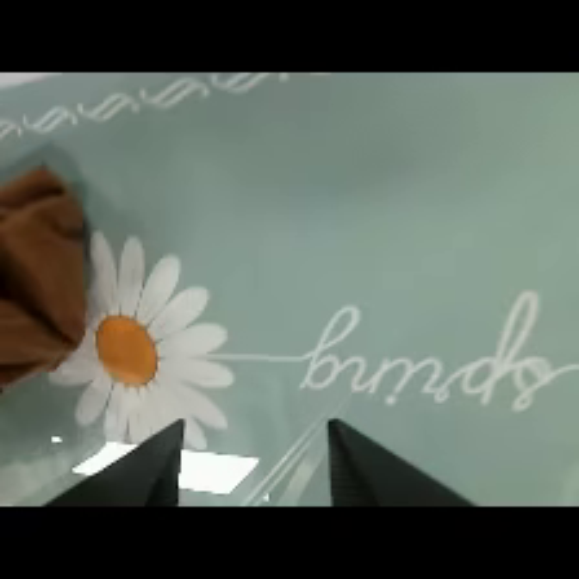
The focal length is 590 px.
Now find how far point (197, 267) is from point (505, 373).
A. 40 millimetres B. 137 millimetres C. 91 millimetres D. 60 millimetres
B.

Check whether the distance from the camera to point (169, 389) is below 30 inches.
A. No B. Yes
B.

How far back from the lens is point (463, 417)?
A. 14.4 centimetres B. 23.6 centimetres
B.

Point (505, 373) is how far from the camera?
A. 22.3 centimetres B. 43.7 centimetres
A.

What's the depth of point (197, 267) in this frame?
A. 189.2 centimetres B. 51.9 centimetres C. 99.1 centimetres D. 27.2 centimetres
D.

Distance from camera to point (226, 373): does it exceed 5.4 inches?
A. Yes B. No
A.

